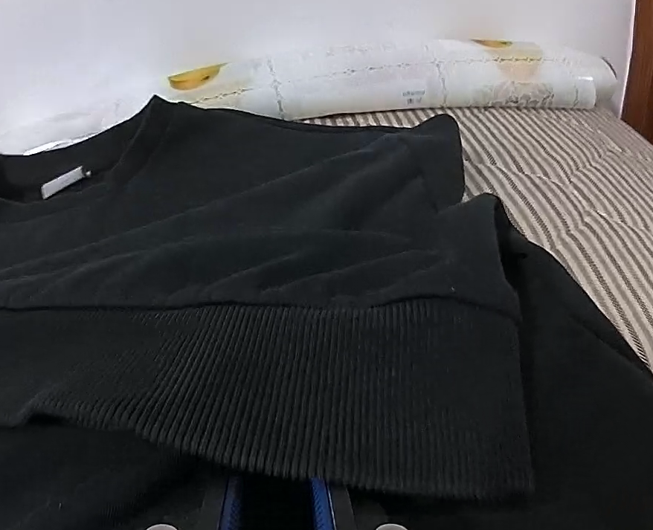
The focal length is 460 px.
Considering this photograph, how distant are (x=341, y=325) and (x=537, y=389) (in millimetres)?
70

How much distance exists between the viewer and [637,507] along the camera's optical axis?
4.10 inches

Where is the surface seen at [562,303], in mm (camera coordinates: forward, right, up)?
(164, 93, -12)

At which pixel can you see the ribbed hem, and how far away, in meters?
(341, 390), 0.126 meters

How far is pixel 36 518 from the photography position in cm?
10.3

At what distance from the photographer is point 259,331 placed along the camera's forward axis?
5.71 inches

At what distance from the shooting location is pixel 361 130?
289 mm

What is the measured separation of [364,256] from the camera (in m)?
0.174

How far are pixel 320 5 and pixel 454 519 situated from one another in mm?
368

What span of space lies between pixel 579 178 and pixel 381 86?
156 millimetres

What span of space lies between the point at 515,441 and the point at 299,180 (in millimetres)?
154

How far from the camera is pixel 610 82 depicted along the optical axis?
0.334 meters

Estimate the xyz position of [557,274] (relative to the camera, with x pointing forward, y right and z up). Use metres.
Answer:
(0.172, 0.095, -0.001)

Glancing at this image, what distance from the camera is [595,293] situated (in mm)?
196

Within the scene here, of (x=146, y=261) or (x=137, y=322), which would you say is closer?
(x=137, y=322)

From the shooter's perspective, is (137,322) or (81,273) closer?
(137,322)

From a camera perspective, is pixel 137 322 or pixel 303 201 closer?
pixel 137 322

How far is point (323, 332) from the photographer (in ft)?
0.473
